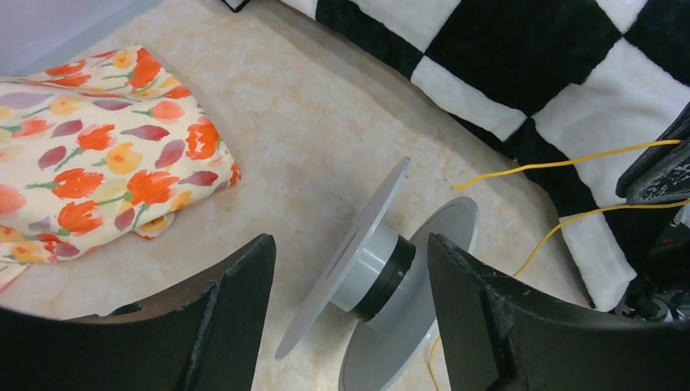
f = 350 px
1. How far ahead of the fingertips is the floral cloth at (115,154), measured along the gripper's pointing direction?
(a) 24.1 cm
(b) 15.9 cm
b
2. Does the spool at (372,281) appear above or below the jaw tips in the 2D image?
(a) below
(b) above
a
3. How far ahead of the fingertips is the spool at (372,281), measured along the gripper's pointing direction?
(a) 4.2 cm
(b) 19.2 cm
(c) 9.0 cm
a
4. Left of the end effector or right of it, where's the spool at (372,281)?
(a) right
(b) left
a
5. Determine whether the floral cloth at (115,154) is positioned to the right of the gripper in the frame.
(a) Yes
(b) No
b
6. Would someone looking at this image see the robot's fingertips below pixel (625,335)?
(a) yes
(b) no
b
